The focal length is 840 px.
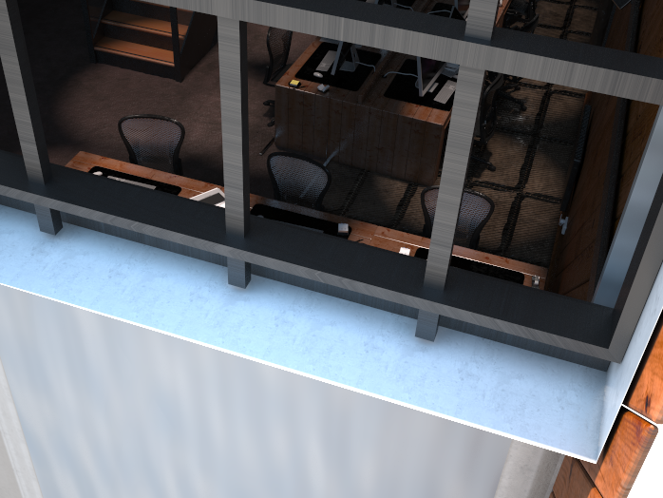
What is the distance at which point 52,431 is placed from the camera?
442 cm

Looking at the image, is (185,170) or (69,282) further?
(185,170)

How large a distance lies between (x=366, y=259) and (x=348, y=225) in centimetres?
428

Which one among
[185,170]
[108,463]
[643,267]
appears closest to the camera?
[643,267]

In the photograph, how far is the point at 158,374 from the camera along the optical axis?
3775 millimetres

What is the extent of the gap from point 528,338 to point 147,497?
285cm

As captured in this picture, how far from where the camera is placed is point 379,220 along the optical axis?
8038 mm

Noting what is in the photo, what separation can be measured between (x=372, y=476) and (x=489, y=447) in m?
0.62

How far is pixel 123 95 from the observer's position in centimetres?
947

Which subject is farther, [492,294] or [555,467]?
[555,467]

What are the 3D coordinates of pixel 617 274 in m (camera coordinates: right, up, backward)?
(0.89, -0.08, -2.63)

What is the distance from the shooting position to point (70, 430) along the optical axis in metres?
4.34

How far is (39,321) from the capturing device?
3824 mm

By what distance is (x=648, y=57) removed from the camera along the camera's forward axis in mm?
1883

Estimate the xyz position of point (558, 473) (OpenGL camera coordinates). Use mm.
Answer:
(877, -869, -3298)

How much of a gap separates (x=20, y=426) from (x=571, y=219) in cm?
473

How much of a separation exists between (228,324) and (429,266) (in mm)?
670

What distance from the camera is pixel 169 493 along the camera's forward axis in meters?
4.41

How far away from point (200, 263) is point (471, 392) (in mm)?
988

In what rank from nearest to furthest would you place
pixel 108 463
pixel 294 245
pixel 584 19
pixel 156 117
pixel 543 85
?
1. pixel 294 245
2. pixel 108 463
3. pixel 156 117
4. pixel 543 85
5. pixel 584 19

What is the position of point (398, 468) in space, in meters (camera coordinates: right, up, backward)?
(0.28, -0.93, -3.62)

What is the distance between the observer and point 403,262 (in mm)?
2516
